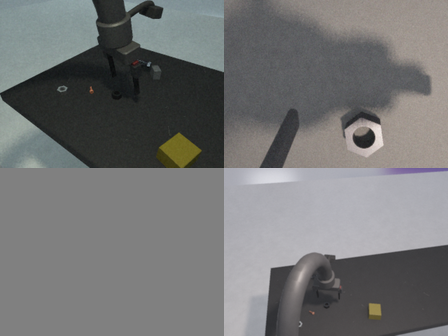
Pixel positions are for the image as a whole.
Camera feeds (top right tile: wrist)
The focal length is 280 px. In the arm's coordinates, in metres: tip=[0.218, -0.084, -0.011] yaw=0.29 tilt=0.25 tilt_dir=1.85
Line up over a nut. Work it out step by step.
Nut: pixel (360, 144)
Where the gripper would land: (372, 100)
Gap right in the image ≈ -0.009 m
Gap up in the image ≈ -0.031 m
Image right, in the arm's axes = (cos(yaw), sin(yaw)) = (cos(0.29), sin(0.29)) = (0.958, 0.286)
Image up, in the arm's axes = (-sin(yaw), cos(yaw)) = (-0.286, 0.958)
Move = gap right × image right + gap up × image up = -0.009 × (0.958, 0.286) + (-0.031) × (-0.286, 0.958) = (0.000, -0.032) m
New position = tip + move = (0.218, -0.084) + (0.000, -0.032) = (0.218, -0.116) m
Distance to move = √(0.000² + (-0.032)²) = 0.032 m
Lined up already (within 0.02 m)? 0.032 ≥ 0.02, so no
